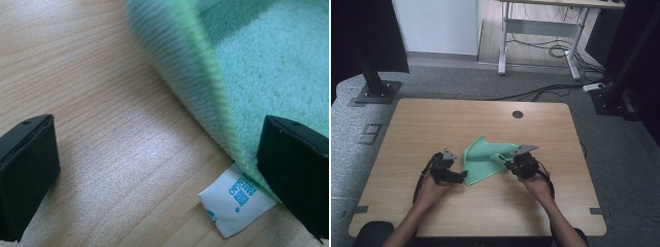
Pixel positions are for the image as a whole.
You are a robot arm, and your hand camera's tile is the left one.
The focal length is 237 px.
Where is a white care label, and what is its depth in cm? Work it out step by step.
Position in the image: (234, 199)
Edges: (212, 219), (255, 183)
Apparent size = √((255 − 212)² + (219 − 183)²) = 56 px
Physical size ≈ 2.1 cm
Depth = focal length × physical size / apparent size = 237 × 2.1 / 56 = 8.9 cm
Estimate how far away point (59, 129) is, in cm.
10.7
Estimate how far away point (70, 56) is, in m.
0.124
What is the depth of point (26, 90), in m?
0.115
